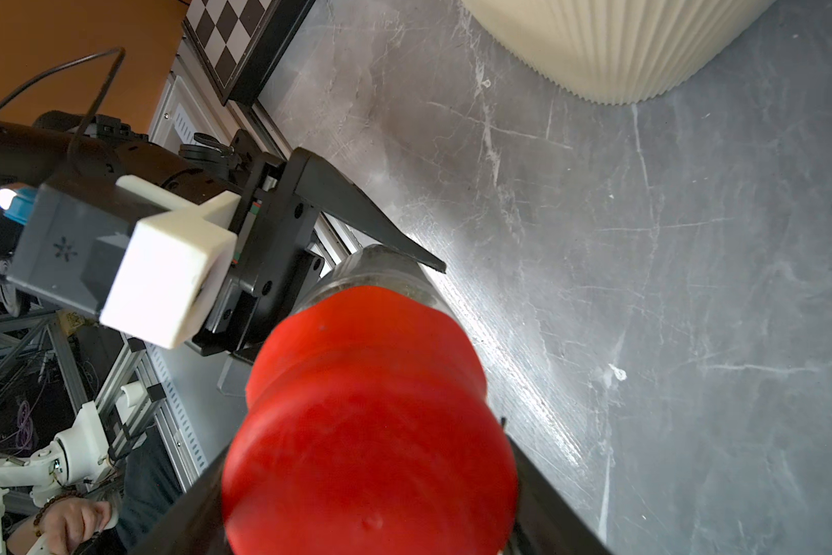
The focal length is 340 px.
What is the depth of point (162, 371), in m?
0.685
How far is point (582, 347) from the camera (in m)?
0.282
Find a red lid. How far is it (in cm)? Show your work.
Location: (369, 435)
Opposite edges: (248, 408), (489, 408)
Size in pixels = 489 - 248 = 241 px
Physical size ~ 4.6 cm
Depth = focal length * physical size / size in pixels = 340 * 4.6 / 241 = 6.5 cm
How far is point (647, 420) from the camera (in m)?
0.262
